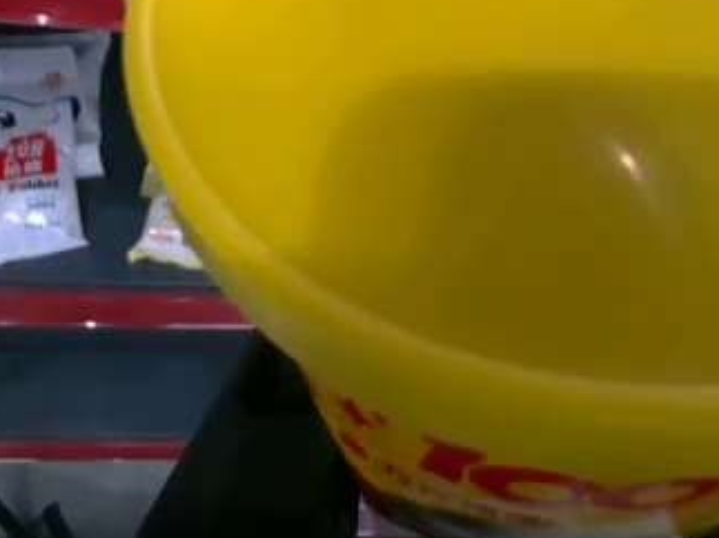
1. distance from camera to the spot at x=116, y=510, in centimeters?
The range from the camera to the spot at x=116, y=510 is 111.7 cm.
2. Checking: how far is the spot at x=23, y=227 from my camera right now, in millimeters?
The range from the camera to the spot at x=23, y=227 is 714 mm.
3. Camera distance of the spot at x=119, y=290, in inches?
The camera is separated from the spot at x=119, y=290 by 28.2 in.
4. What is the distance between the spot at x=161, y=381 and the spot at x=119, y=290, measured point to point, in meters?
The distance separating the spot at x=161, y=381 and the spot at x=119, y=290 is roughly 0.396 m.
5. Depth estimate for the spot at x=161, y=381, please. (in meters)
In this image, the depth of the spot at x=161, y=381 is roughly 1.083 m.
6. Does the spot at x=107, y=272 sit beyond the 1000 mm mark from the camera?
Nope
